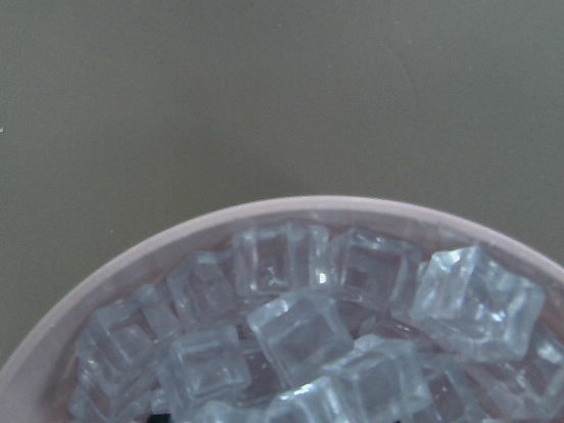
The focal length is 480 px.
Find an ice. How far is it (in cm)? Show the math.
Position in the image: (476, 308)
Edges: (455, 350), (498, 264)
Span in the image = sqrt((498 - 455)^2 + (350 - 264)^2) = 96 px
Physical span ≈ 2.9 cm
Depth = focal length * physical span / span in the image = 480 * 2.9 / 96 = 14.5 cm
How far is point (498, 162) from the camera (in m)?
0.214
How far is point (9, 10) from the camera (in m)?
0.233
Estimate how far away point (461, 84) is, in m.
0.217
